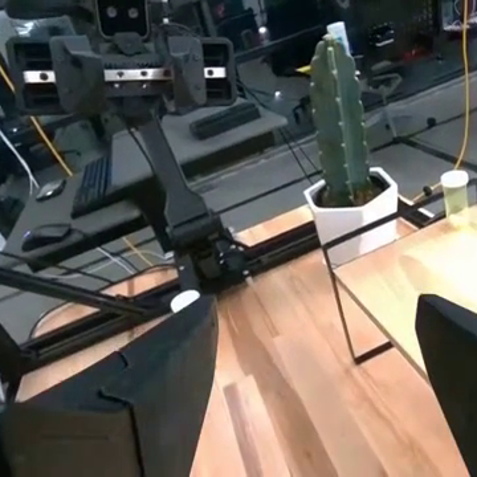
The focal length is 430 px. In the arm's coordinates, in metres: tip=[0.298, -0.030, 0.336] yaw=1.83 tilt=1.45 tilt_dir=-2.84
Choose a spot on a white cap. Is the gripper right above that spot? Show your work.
White cap: at (455, 178)
Spot straight below the gripper: below the picture
Gap right in the picture: about 0.137 m
Gap up in the picture: about 0.345 m
Picture right, in the arm's axes = (cos(yaw), sin(yaw)) = (cos(1.83), sin(1.83)) = (-0.256, 0.967)
Picture up, in the arm's axes = (-sin(yaw), cos(yaw)) = (-0.967, -0.256)
Move = gap right * picture right + gap up * picture up = 0.137 * (-0.256, 0.967) + 0.345 * (-0.967, -0.256) = (-0.369, 0.044) m
Goal = tip + move = (0.298, -0.030) + (-0.369, 0.044) = (-0.071, 0.014) m
Length of the move = sqrt((-0.369)^2 + 0.044^2) = 0.372 m
Lined up (within 0.02 m)? 0.372 >= 0.02, so no
